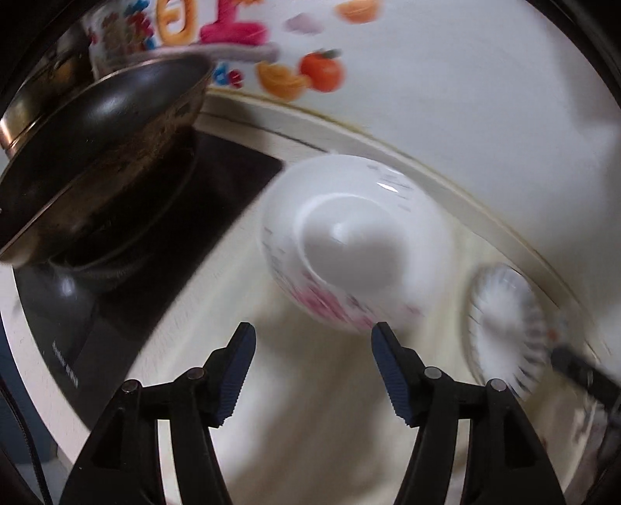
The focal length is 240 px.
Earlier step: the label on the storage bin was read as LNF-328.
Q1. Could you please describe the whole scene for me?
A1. A black two-fingered gripper reaches over a pale kitchen counter, with a white floral bowl in front of it and a smaller white dish with a dark striped rim to the right. On the left, a dark pan sits over a glossy black cooktop. The white wall behind has colourful decorations, including pictures of fruit.

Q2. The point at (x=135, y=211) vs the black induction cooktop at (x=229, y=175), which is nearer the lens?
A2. point at (x=135, y=211)

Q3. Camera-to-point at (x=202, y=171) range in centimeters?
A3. 27.0

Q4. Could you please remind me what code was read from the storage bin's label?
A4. The code read from the storage bin's label was LNF-328.

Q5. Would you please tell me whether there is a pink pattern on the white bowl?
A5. Yes, the white bowl has a pink floral pattern.

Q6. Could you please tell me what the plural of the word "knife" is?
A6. The plural of "knife" is "knives".

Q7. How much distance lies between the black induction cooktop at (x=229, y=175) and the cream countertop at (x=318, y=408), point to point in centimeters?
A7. 27.8

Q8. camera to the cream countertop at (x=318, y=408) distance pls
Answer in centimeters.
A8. 17.9

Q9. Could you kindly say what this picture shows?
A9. It shows a robot-style gripper over a kitchen counter with dishes, a pan and a black cooktop.

